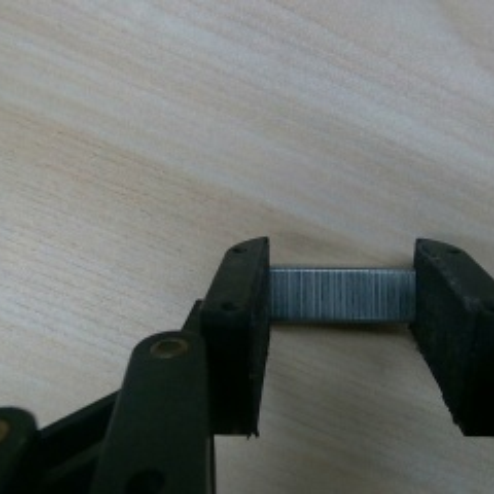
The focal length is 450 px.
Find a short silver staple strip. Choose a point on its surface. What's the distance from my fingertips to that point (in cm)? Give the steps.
Where the fingertips would meet: at (339, 272), depth ≈ 11.2 cm
Short silver staple strip: at (361, 295), depth ≈ 9.1 cm
Ahead = object depth - fingertip depth = 9.1 - 11.2 = -2.1 cm
Right of the fingertips ≈ 0.3 cm
Down from the fingertips ≈ 0.3 cm
Distance = √(ahead² + right² + down²) = √((-2.1)² + 0.3² + 0.3²) = 2.1 cm
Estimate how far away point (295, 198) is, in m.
0.113
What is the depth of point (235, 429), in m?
0.072
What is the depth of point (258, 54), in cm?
11.2
